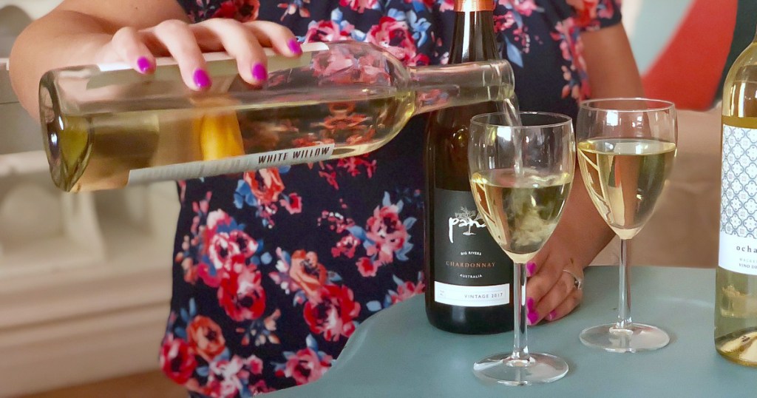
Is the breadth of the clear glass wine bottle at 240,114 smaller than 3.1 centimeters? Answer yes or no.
no

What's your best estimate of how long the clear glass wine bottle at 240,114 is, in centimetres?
29.8 centimeters

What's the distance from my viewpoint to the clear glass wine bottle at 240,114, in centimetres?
87.4 centimeters

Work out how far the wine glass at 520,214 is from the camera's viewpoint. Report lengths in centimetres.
85.3 centimeters

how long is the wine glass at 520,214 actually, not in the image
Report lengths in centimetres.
16.9 centimeters

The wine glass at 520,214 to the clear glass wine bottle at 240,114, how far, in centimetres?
19.0 centimeters

